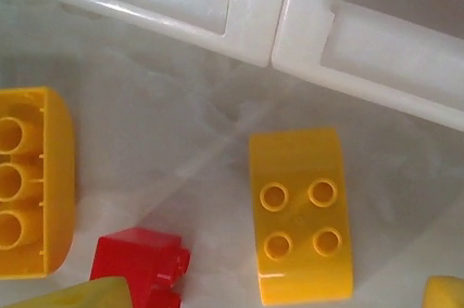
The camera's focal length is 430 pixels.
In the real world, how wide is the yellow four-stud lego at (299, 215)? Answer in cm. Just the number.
3.1
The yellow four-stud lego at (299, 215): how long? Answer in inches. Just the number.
2.4
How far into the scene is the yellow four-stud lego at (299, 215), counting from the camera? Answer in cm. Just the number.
14.2
